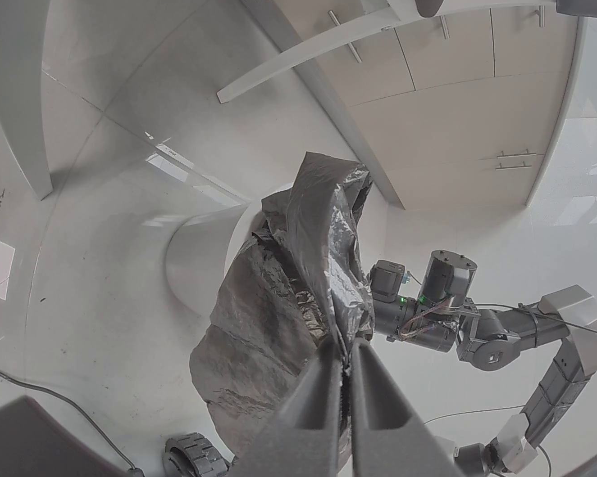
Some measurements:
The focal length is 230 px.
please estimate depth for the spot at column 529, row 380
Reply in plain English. The photo places the spot at column 529, row 380 at a depth of 57.2 cm.
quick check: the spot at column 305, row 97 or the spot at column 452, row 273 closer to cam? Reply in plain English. Weighing the spot at column 305, row 97 against the spot at column 452, row 273 for camera distance, the nearer is the spot at column 452, row 273.
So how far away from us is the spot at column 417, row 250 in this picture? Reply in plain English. The spot at column 417, row 250 sits 113.3 cm from the camera.
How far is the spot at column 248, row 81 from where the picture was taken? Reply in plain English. The z-distance from the camera to the spot at column 248, row 81 is 37.5 cm.
